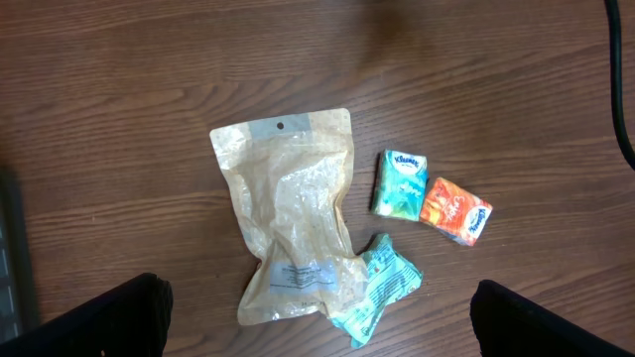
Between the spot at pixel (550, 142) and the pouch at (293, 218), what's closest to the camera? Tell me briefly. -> The pouch at (293, 218) is the nearer one.
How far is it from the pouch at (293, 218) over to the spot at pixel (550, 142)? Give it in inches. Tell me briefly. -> It's about 13.4 inches.
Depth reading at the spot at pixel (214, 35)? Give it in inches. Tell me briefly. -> Roughly 14.9 inches from the viewpoint.
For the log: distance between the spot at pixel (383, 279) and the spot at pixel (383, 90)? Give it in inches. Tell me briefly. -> 8.7 inches or so.
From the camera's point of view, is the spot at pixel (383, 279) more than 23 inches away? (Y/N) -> N
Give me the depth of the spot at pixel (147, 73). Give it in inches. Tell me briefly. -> The camera is 14.6 inches from the spot at pixel (147, 73).
